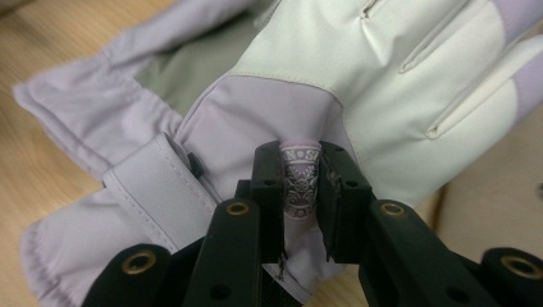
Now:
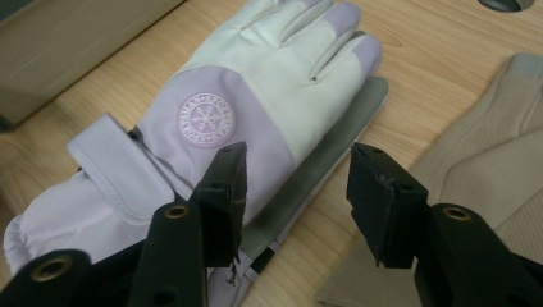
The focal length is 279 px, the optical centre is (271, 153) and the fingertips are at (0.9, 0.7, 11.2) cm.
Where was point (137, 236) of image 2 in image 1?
[89, 64]
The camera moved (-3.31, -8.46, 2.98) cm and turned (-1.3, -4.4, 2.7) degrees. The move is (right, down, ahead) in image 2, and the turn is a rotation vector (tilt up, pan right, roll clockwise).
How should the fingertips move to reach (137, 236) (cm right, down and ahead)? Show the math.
In image 1: (89, 64)
Lens distortion: small
Corrected for the turn = (89, 64) rotated by (1.3, 4.4, -2.7) degrees = (113, 69)
Shift in y = 69 - 236 = -167 px
Pixels from centre = 69 - 153 = -84 px
Depth = (focal length · move down - pixels from centre · move ahead) / shift = (279 · (-8.46) - (-84) · 2.98) / (-167) = (-2360.34 - (-250.32)) / (-167) = -2110.02 / (-167) = 12.6 cm
Right of the camera = (x - centre x) · depth / focal length = (137 - 271) · 12.6 / 279 = -6.1 cm
Down from the camera = (y - centre y) · depth / focal length = (236 - 153) · 12.6 / 279 = 3.7 cm
From the fingertips = (right, down, depth) - fingertips = (-6.1, 3.7, 12.6) - (0.9, 0.7, 11.2) = (-7.0, 3.0, 1.4) cm
Is that point where the fingertips would close? no
